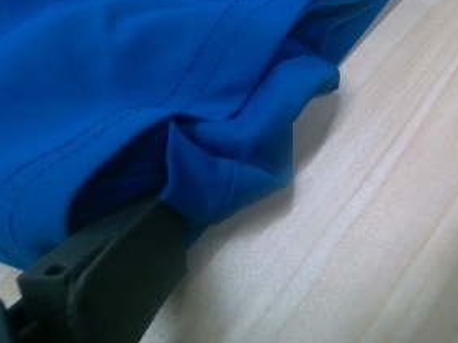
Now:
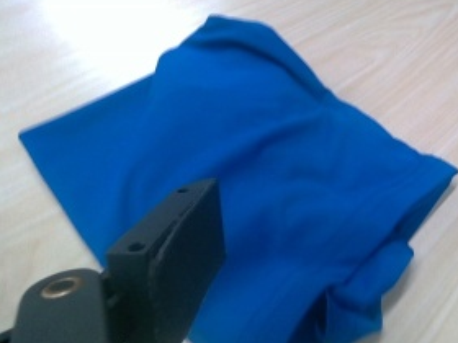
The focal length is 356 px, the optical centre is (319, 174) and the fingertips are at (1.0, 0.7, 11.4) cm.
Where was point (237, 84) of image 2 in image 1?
out of view
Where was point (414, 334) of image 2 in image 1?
[346, 190]
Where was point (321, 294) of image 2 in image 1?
[156, 126]
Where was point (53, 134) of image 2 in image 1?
out of view
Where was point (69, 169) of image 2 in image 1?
out of view
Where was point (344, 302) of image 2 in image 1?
[215, 146]
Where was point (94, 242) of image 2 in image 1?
out of view
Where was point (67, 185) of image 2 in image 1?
out of view
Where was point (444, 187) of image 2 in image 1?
out of view
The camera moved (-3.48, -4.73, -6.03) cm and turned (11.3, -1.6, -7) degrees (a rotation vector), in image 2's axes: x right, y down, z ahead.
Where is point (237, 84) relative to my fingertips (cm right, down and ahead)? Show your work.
Same point in image 1: out of view, so can't triangulate
Depth by eye: about 22.4 cm
Right of the camera = (x - centre x) * depth / focal length = (237 - 319) * 22.4 / 356 = -5.2 cm
Down from the camera = (y - centre y) * depth / focal length = (84 - 174) * 22.4 / 356 = -5.7 cm
From the fingertips = (right, down, depth) - fingertips = (-5.2, -5.7, 22.4) - (1.0, 0.7, 11.4) = (-6.2, -6.4, 11.0) cm
Between the fingers? no
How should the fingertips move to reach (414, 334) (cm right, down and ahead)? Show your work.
Same point in image 1: (346, 190)
Lens distortion: small
Corrected for the turn = (346, 190) rotated by (-11.3, 1.6, 7) degrees = (350, 266)
Parallax in y = 266 - 334 = -68 px
Pixels from centre = 266 - 174 = 92 px
Depth = (focal length * move down - pixels from centre * move ahead) / parallax = (356 * (-4.73) - 92 * (-6.03)) / (-68) = (-1683.88 - (-554.76)) / (-68) = -1129.12 / (-68) = 16.6 cm
Right of the camera = (x - centre x) * depth / focal length = (414 - 319) * 16.6 / 356 = 4.4 cm
Down from the camera = (y - centre y) * depth / focal length = (334 - 174) * 16.6 / 356 = 7.5 cm
From the fingertips = (right, down, depth) - fingertips = (4.4, 7.5, 16.6) - (1.0, 0.7, 11.4) = (3.4, 6.8, 5.2) cm
Between the fingers? no
